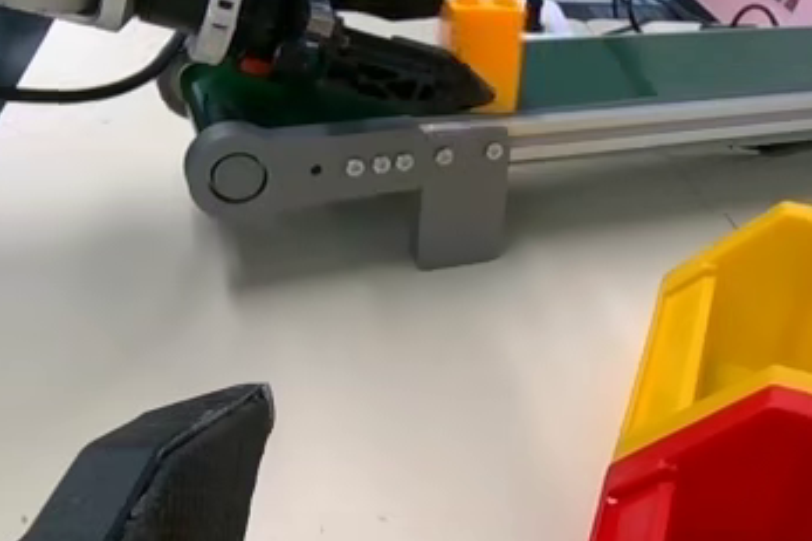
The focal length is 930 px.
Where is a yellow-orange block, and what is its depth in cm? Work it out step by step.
Position in the image: (485, 22)
Opposite edges: (450, 50), (523, 50)
Apparent size = 523 - 450 = 73 px
Real size ≈ 3.3 cm
Depth = focal length · real size / apparent size = 930 · 3.3 / 73 = 42.0 cm
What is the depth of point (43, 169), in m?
0.48
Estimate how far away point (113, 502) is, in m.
0.07
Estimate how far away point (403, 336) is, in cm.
39.7
